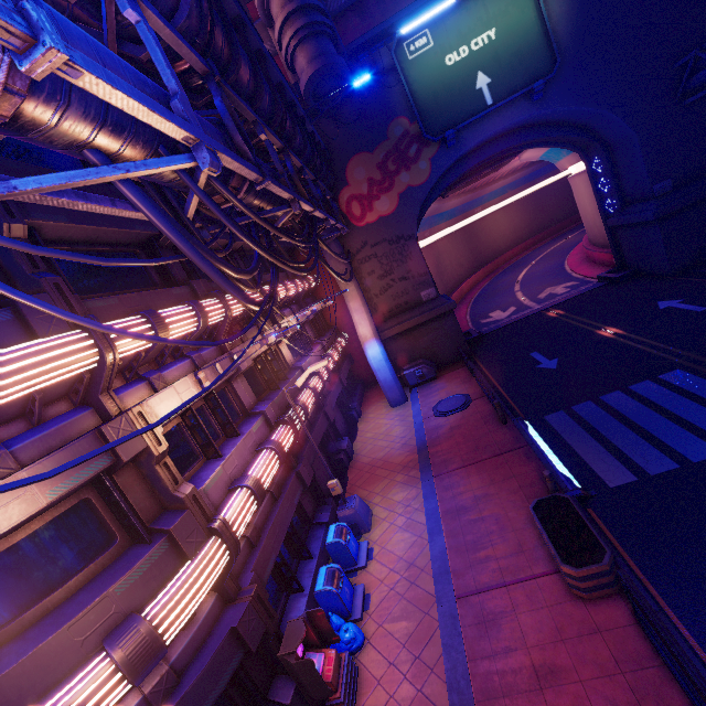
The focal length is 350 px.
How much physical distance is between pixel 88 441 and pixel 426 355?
66.8 ft

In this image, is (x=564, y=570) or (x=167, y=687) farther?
(x=564, y=570)

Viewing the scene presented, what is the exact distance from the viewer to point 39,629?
536 cm

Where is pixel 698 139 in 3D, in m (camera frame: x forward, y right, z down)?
(19.56, 19.17, -11.83)

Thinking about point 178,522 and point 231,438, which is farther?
point 231,438

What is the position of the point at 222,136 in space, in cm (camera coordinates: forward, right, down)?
(690, -255, -424)

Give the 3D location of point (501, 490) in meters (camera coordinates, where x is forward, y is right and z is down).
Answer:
(11.33, 4.76, 4.41)

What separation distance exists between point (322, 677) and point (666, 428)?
11.7 meters

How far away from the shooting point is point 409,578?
9844mm

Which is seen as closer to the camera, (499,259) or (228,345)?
(228,345)

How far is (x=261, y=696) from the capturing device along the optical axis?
7660 mm

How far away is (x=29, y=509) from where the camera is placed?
207 inches

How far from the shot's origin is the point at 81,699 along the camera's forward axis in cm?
493

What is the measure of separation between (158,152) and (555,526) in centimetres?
1083

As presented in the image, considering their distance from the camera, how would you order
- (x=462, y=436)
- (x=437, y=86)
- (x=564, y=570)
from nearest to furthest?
1. (x=564, y=570)
2. (x=462, y=436)
3. (x=437, y=86)

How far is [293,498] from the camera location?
11469mm

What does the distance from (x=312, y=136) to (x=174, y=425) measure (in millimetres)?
15063

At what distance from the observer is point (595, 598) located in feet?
24.2

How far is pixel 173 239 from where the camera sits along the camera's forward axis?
5.34 meters

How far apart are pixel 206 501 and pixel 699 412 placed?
47.0ft

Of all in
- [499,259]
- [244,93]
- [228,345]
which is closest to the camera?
[244,93]

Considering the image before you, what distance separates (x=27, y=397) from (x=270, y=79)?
414 inches

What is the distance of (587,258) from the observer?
110 ft
